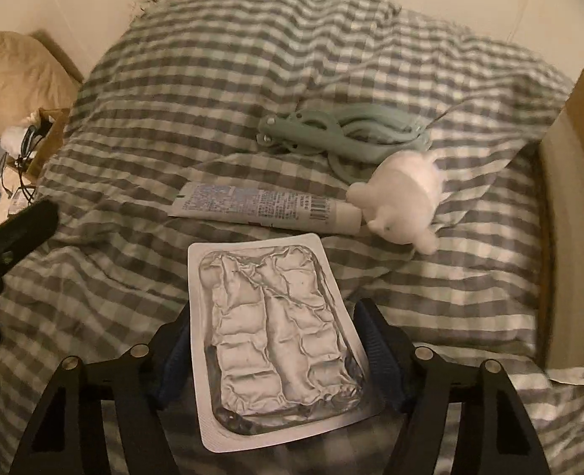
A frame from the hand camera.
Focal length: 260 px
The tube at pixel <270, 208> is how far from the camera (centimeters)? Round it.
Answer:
Its depth is about 15 centimeters.
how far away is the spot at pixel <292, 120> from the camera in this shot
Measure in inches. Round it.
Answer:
Looks like 7 inches.
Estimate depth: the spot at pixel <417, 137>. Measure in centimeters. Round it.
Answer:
That's 16 centimeters.
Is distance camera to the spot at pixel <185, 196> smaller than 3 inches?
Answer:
no
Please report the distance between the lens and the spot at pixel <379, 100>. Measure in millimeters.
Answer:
The spot at pixel <379, 100> sits about 168 millimeters away.
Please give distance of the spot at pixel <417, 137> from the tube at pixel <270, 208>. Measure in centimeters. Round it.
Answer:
It comes to 11 centimeters.
